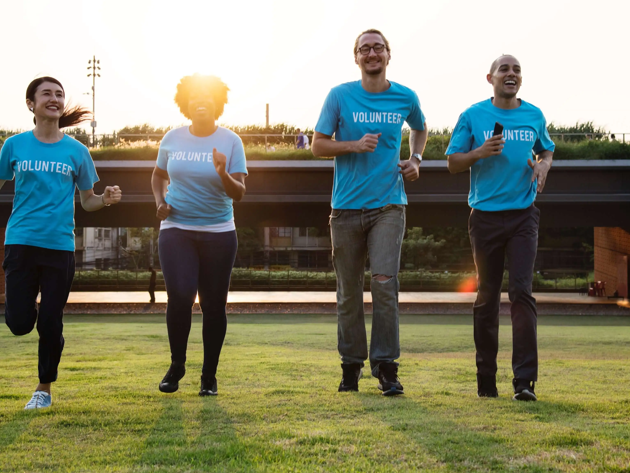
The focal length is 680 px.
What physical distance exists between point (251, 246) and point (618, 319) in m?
36.8

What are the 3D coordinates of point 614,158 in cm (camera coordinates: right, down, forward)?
(1135, -297, 2649)

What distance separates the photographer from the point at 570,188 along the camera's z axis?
24774 millimetres

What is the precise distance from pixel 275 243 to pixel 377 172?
64.6 m

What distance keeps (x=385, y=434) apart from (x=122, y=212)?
24.2m

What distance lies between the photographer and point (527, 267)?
448 centimetres

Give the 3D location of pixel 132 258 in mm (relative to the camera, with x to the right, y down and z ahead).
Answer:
(-15535, 1879, 57575)

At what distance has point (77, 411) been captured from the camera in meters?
3.61

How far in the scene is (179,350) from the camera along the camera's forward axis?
4.56 meters

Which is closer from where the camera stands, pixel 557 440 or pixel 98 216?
pixel 557 440

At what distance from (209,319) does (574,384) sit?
2855 mm

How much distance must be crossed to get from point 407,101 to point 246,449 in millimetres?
2777

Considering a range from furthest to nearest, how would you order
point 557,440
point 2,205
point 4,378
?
1. point 2,205
2. point 4,378
3. point 557,440

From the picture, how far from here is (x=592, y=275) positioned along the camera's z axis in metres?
48.6

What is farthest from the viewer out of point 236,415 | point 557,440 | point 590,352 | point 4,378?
point 590,352

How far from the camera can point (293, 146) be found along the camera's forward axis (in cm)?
2740

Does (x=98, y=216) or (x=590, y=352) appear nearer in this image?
(x=590, y=352)

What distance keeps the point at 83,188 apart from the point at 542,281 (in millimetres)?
41949

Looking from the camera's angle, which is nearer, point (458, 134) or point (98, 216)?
point (458, 134)

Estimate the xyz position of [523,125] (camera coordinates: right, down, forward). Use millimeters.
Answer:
(1401, -749, 4672)

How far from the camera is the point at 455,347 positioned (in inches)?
476

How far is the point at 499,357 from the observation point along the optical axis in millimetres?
9849

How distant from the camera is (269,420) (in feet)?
11.2
